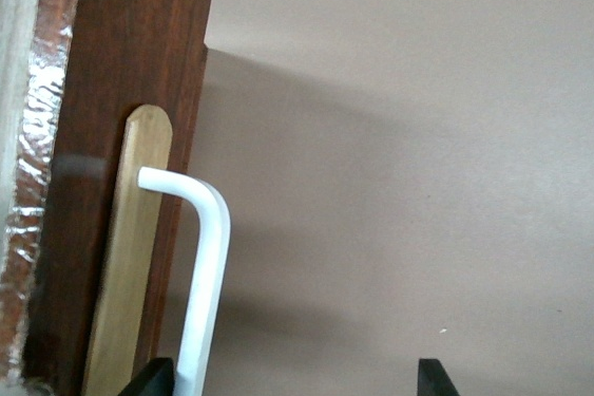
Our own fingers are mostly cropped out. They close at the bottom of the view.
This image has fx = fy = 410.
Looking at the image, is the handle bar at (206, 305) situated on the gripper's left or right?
left
